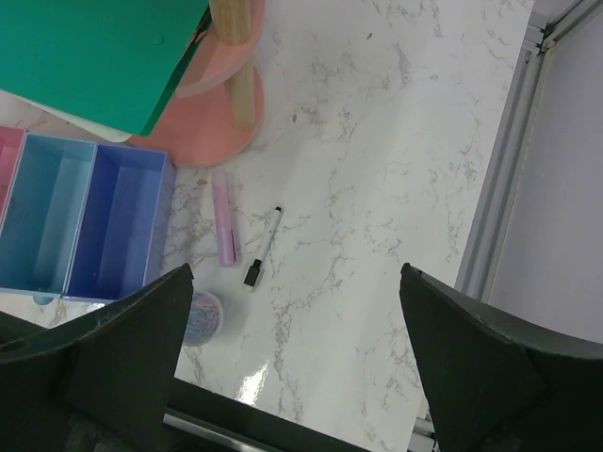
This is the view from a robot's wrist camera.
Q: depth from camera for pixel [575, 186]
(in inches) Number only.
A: 17.7
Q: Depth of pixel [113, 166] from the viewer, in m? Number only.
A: 0.438
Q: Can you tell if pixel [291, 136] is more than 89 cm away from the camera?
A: No.
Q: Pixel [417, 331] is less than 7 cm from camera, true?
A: No.
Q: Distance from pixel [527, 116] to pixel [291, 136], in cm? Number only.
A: 38.5
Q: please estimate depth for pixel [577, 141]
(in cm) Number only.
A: 47.6
